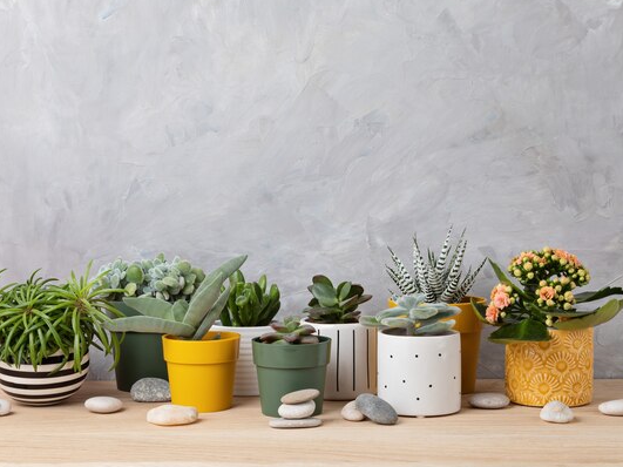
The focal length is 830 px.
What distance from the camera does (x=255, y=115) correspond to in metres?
1.46

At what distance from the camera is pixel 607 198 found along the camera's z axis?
1.45 m

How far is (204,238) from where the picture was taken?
148cm

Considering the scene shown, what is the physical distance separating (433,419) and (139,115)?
2.41 ft

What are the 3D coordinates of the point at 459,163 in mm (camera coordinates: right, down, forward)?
(260, -123, 1456)

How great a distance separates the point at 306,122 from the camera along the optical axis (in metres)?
1.46

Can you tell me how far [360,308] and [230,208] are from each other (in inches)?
11.5

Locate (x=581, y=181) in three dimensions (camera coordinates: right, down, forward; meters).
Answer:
(0.47, -0.09, 1.45)

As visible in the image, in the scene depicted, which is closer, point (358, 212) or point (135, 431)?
point (135, 431)

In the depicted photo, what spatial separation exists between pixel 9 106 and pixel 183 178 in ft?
1.10

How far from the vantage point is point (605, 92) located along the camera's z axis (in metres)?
1.45

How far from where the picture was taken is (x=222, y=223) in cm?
147

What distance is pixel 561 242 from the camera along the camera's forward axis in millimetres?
1457

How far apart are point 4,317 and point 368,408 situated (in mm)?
559

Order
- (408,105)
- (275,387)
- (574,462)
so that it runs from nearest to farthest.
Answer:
(574,462)
(275,387)
(408,105)

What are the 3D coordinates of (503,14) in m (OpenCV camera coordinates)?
(0.34, -0.38, 1.44)

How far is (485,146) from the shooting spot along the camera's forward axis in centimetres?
145

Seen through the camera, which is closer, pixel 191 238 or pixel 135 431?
pixel 135 431

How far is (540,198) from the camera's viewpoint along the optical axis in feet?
4.77

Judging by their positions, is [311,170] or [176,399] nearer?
[176,399]

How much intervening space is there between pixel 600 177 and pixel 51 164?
97cm

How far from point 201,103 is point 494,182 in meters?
0.54

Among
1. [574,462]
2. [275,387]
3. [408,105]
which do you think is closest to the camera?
[574,462]
